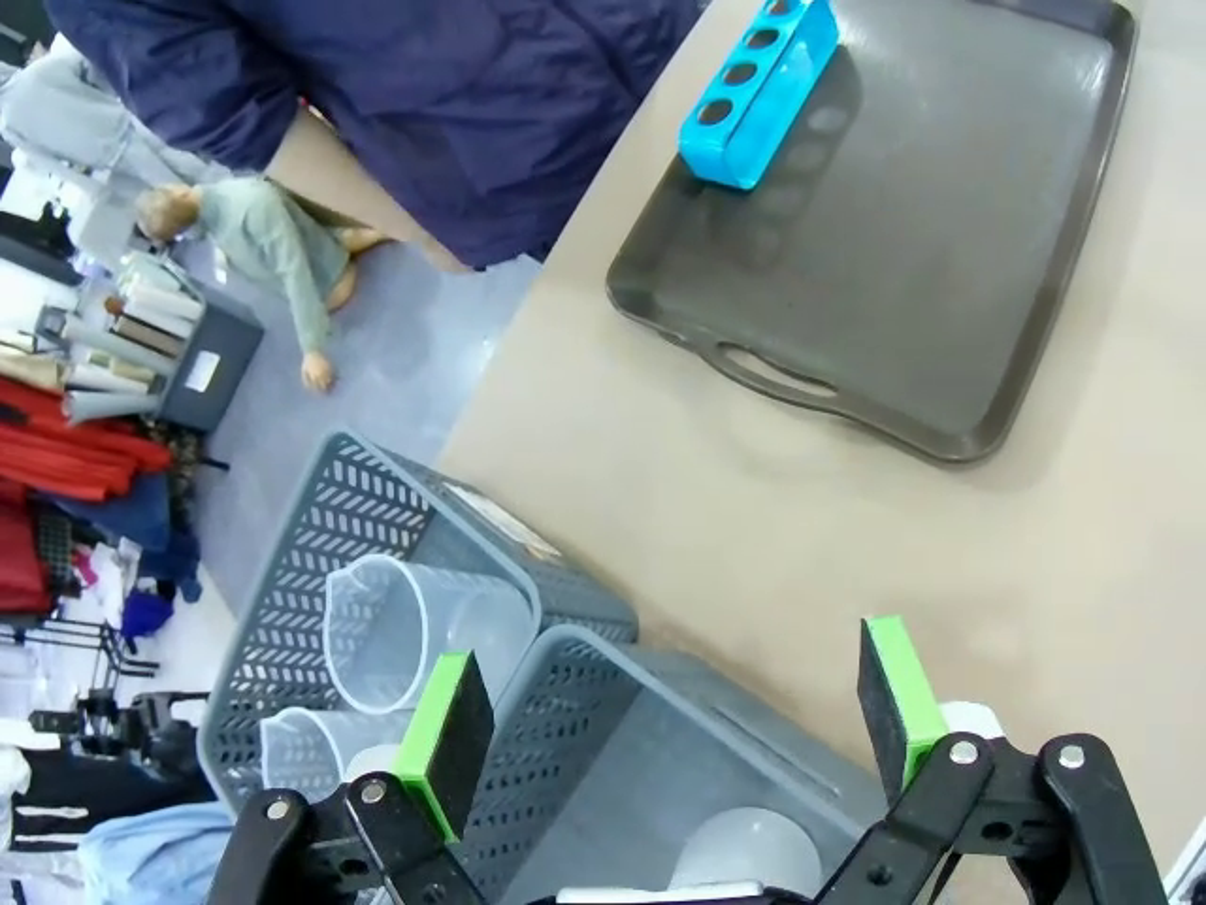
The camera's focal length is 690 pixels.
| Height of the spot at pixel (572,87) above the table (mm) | 32 |
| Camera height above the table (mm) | 398 |
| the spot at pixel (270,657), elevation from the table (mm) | 96 |
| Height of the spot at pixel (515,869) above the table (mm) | 17 |
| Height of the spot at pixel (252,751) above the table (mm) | 87 |
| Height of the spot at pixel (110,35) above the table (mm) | 366 |
